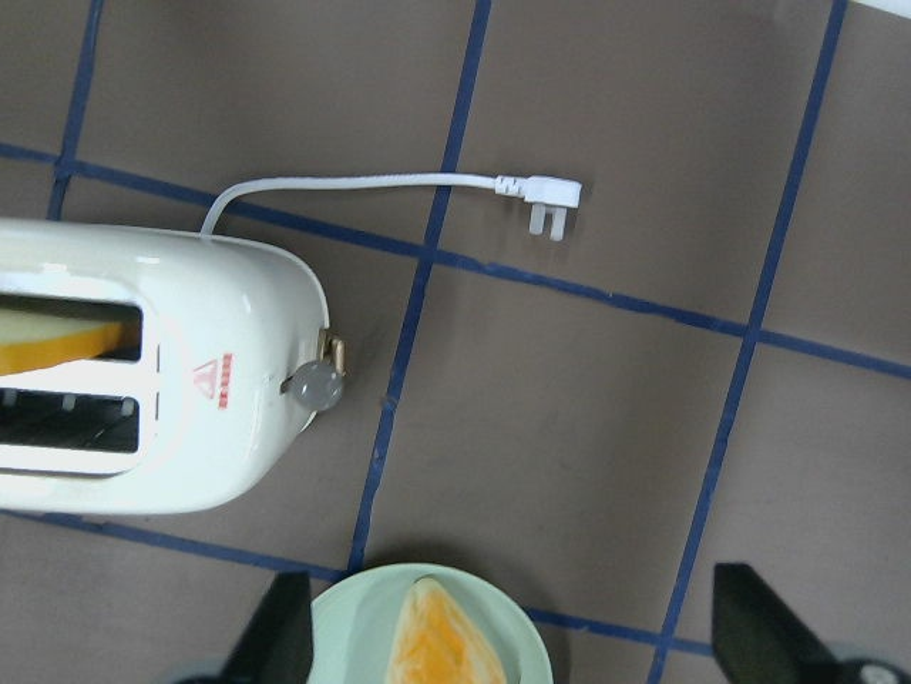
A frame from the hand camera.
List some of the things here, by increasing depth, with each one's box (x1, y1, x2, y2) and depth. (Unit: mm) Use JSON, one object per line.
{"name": "bread slice", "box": [0, 296, 141, 375], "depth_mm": 261}
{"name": "white toaster", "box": [0, 219, 343, 514], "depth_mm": 292}
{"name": "bread slice", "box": [384, 577, 507, 684], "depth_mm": 437}
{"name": "light green plate", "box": [307, 564, 552, 684], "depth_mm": 464}

